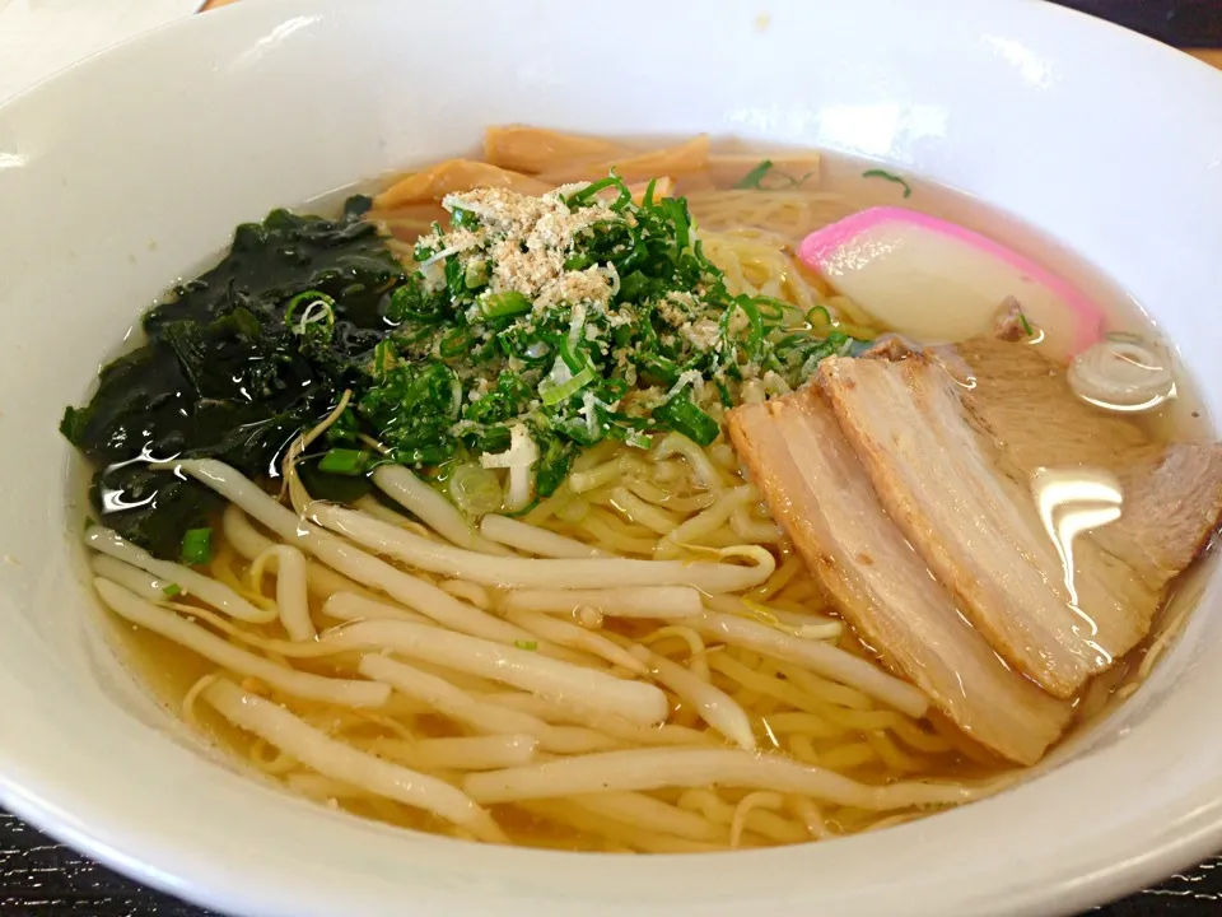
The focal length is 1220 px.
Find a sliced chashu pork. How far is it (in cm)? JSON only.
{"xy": [885, 577], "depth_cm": 16.7}
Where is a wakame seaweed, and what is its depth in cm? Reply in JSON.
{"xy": [236, 371], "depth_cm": 19.5}
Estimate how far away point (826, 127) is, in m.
0.242
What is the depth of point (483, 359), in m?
0.185
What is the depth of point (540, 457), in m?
0.179
